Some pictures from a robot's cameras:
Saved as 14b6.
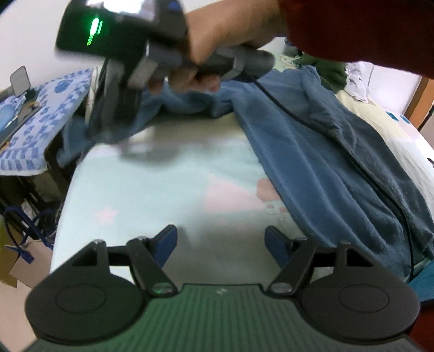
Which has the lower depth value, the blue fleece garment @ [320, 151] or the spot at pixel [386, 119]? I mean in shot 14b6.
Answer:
That's the blue fleece garment @ [320, 151].
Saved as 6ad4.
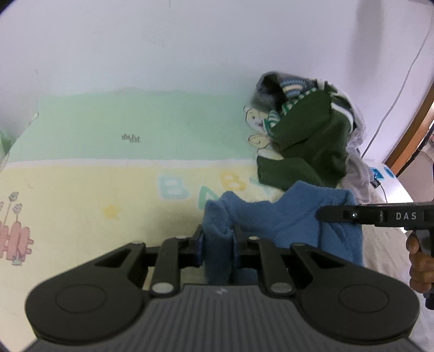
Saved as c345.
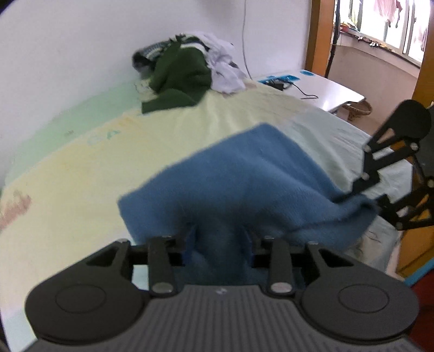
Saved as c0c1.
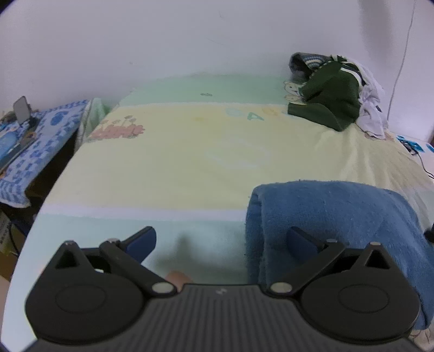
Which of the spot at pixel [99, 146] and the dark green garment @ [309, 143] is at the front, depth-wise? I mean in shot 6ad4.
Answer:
The spot at pixel [99, 146].
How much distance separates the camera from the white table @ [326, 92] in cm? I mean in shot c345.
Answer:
I'd say 85.3 cm.
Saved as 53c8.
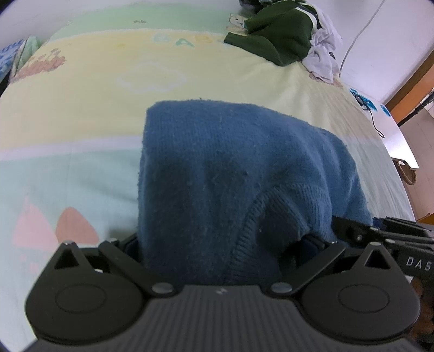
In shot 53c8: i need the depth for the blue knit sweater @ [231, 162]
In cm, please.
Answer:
Estimated at 12.1 cm.
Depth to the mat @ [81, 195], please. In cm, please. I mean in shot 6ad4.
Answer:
19.5 cm or so.
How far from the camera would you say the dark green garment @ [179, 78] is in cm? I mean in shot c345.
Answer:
46.6 cm, roughly.
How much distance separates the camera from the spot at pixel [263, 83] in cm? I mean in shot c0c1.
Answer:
The spot at pixel [263, 83] sits about 57.2 cm away.
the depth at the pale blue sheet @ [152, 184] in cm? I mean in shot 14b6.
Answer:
Depth: 20.7 cm.
